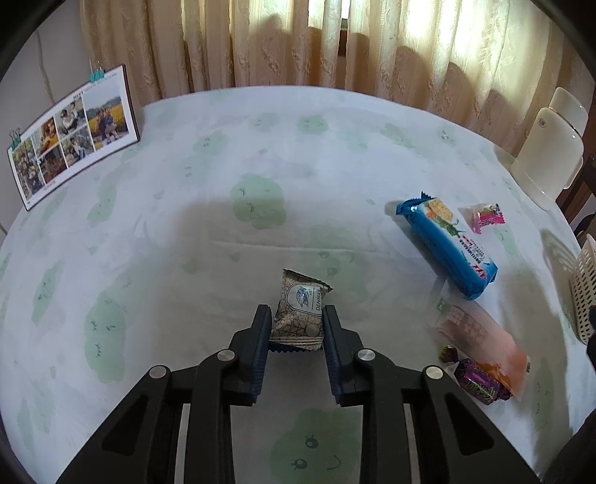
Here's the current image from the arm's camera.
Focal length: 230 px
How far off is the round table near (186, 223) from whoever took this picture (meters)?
The camera is 0.170 meters from the round table near (186, 223).
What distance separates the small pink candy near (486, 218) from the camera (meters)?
0.177 meters.
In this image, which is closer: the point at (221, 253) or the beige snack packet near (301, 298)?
Closer: the beige snack packet near (301, 298)
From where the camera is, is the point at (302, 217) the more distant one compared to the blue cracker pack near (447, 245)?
yep
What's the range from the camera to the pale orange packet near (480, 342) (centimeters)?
11.3 centimeters from the camera.
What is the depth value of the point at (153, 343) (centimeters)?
Depth: 11.4 centimeters.
